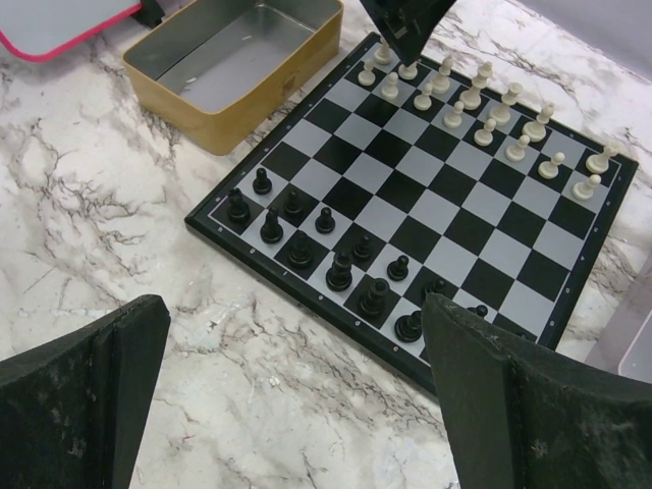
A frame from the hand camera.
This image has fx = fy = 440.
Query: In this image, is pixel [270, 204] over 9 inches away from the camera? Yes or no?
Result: yes
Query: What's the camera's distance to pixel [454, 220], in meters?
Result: about 0.360 meters
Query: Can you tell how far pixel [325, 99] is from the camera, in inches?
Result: about 16.3 inches
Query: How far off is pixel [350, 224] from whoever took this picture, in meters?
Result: about 0.353 meters
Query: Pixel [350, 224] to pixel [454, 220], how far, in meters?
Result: about 0.084 meters
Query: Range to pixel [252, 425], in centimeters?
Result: about 29.6 centimeters
